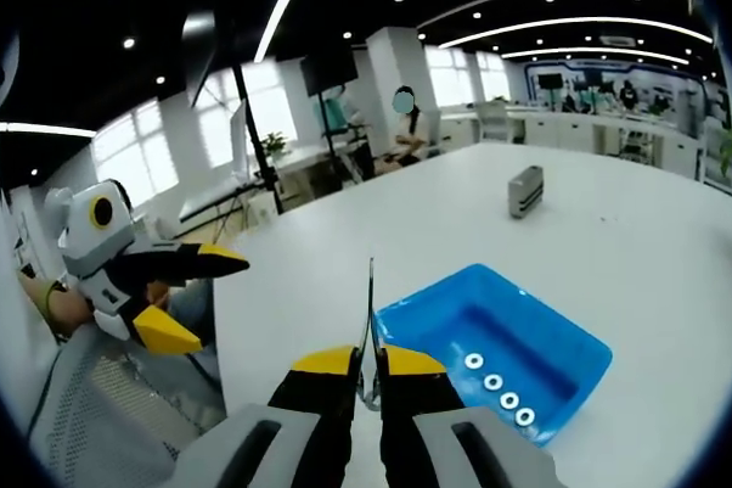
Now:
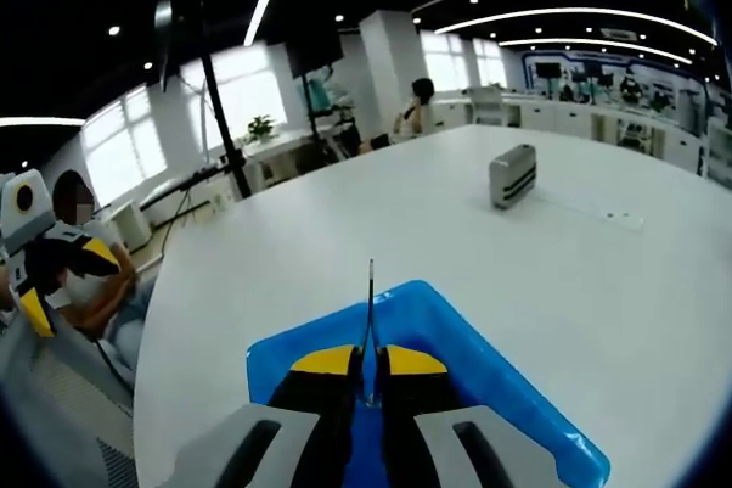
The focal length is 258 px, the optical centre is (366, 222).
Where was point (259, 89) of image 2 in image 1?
[270, 106]
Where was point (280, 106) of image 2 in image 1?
[290, 123]
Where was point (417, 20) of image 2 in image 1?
[422, 35]
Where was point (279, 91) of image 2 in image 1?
[289, 108]
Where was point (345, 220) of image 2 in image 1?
[393, 231]
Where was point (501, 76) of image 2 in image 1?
[504, 88]
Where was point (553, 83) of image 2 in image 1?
[556, 93]
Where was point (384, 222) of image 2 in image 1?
[426, 231]
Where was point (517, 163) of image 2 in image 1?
[529, 182]
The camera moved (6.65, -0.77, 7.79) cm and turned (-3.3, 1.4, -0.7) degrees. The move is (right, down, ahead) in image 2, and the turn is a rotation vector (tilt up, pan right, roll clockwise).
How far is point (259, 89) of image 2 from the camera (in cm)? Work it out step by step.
Same point in image 1: (270, 106)
Lens distortion: too large to triangulate
Estimated depth ≈ 362.1 cm
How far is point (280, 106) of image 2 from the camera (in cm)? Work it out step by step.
Same point in image 1: (290, 123)
Lens distortion: too large to triangulate
Estimated depth ≈ 390.2 cm
